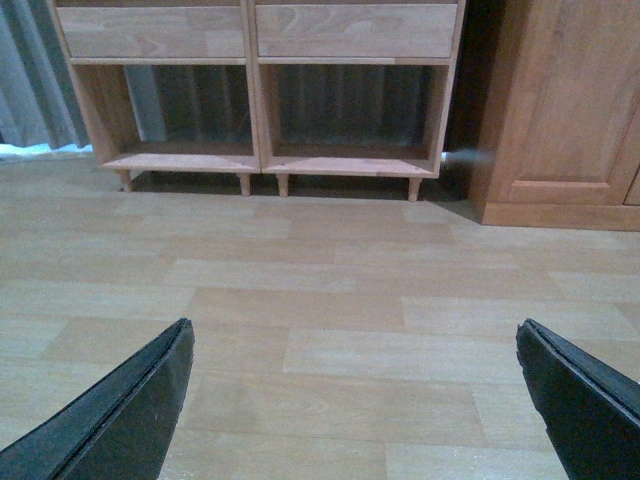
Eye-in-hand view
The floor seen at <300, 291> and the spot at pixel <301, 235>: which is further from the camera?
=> The spot at pixel <301, 235>
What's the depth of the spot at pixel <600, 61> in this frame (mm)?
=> ~998 mm
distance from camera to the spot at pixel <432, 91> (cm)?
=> ~131.9 cm
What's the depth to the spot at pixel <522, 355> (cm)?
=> ~9.7 cm
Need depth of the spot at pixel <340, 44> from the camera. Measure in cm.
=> ~112.4 cm
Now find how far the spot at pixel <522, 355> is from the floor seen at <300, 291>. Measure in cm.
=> ~87.1 cm
